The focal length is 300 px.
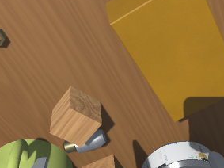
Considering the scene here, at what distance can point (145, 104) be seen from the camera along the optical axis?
1.000 feet

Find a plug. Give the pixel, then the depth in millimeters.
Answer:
[89, 144], 303 millimeters

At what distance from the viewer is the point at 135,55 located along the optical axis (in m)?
0.22

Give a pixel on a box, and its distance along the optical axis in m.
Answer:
(175, 40), 0.218 m

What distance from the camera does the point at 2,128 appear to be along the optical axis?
0.31m

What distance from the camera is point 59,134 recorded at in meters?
0.27
